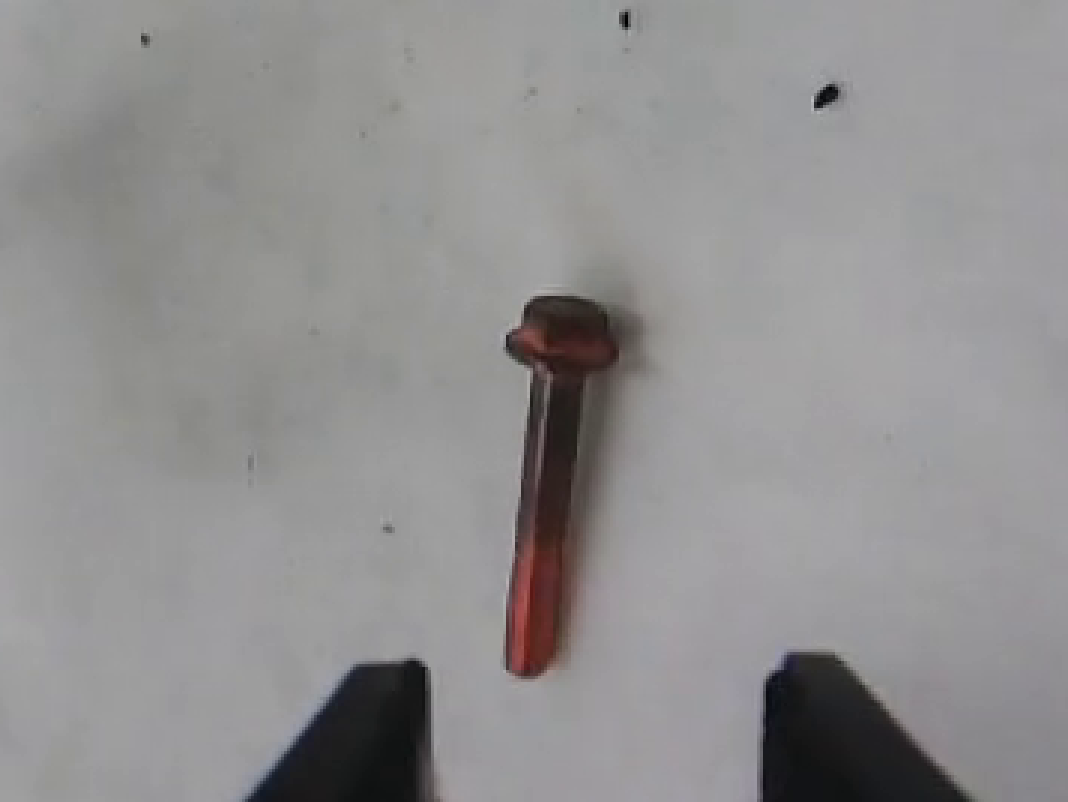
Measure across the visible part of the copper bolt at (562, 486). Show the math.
Actual size ≈ 6.9 cm
Edge pixels: (562, 297), (562, 644)
Apparent size = 644 − 297 = 347 px
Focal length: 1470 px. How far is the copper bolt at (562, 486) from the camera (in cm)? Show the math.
Depth = focal length × actual size ÷ apparent size = 1470 × 6.9 ÷ 347 = 29.2 cm
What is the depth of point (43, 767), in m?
0.400
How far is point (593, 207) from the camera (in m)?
0.273
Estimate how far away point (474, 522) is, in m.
0.298
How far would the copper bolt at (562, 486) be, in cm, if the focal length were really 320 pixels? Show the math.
Depth = focal length × actual size ÷ apparent size = 320 × 6.9 ÷ 347 = 6.4 cm
